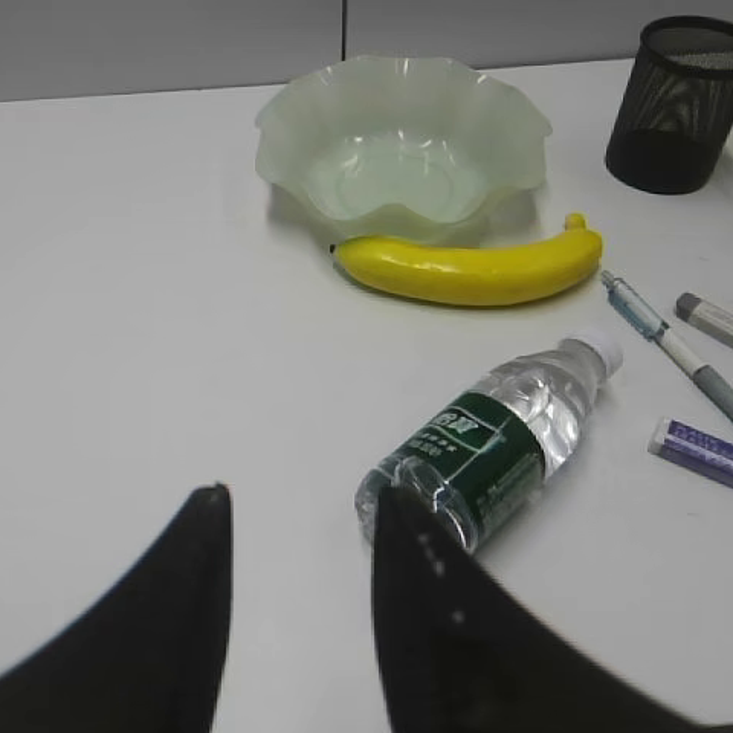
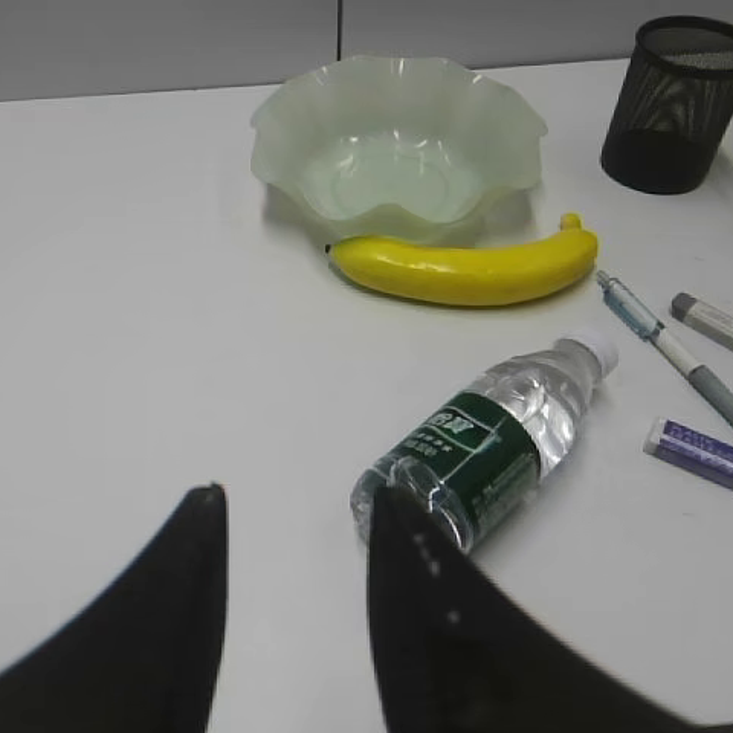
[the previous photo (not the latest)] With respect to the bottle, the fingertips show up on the left side of the frame.
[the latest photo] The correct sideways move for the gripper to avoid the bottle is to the left.
